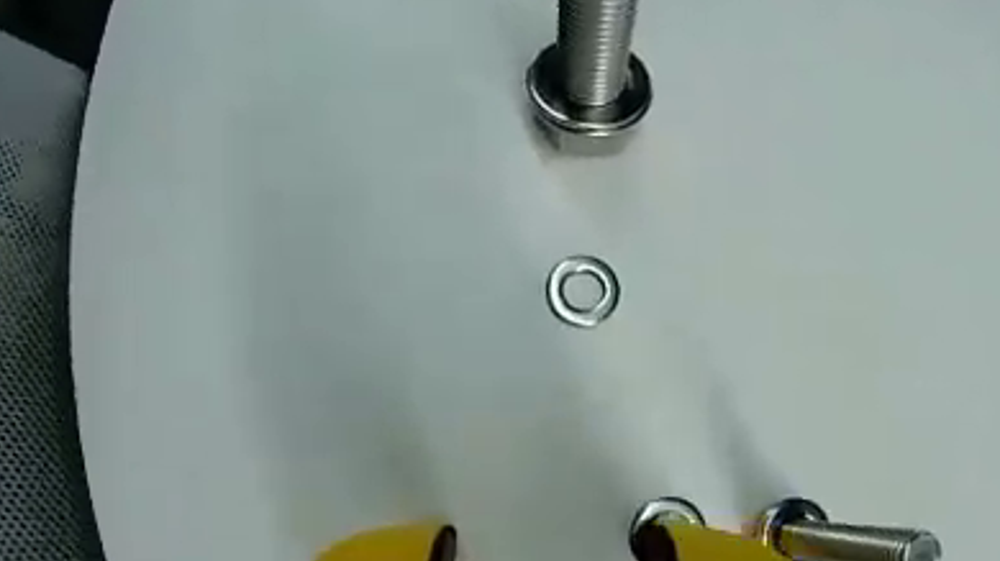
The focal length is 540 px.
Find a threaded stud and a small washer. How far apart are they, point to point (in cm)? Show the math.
Threaded stud: pixel (598, 8), depth ≈ 11.1 cm
Small washer: pixel (583, 295), depth ≈ 14.6 cm
Difference across the image ≈ 6.6 cm
Depth difference = 14.6 - 11.1 = 3.5 cm
Distance = √(difference across the image² + depth difference²) = √(6.6² + 3.5²) = 7.5 cm
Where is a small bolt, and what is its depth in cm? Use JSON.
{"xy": [844, 546], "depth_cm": 8.6}
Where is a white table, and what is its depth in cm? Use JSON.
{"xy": [957, 193], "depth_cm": 15.7}
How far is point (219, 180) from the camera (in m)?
0.163
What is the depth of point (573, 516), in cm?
12.6
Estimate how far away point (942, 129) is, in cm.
16.7
